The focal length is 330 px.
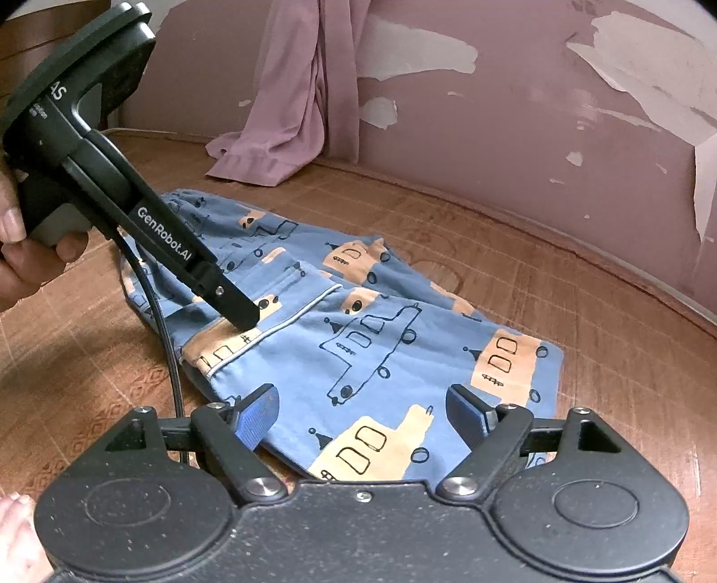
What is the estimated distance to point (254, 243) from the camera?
311mm

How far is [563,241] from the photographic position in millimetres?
445

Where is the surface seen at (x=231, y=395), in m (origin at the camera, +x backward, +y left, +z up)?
(-0.185, 0.080, -0.052)

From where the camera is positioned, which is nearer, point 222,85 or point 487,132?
point 487,132

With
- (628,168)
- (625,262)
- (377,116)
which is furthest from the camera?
(377,116)

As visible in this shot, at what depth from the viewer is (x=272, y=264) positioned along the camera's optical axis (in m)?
0.27

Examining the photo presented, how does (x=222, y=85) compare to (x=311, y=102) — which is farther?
(x=222, y=85)

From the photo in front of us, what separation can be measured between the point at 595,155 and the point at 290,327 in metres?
0.52

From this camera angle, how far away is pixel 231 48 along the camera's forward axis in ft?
1.83

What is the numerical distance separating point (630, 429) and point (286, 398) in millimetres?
290

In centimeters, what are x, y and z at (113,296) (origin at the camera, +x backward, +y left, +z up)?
(-24.2, 22.9, 1.2)

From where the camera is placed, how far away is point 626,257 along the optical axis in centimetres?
44.4

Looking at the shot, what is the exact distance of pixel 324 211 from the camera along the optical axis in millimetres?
410

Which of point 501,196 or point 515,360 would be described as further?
point 501,196

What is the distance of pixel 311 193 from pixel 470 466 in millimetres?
441

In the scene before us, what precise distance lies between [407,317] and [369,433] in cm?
10.1

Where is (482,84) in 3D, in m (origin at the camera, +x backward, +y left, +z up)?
(-0.429, -0.191, 0.365)

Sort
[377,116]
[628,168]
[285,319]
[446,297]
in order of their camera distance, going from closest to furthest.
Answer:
[285,319] < [446,297] < [628,168] < [377,116]

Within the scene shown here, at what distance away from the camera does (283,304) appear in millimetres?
247

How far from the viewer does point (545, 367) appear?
247 millimetres

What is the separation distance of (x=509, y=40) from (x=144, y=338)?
617 mm

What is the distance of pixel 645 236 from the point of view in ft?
1.33

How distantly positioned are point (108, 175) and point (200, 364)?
12.6cm
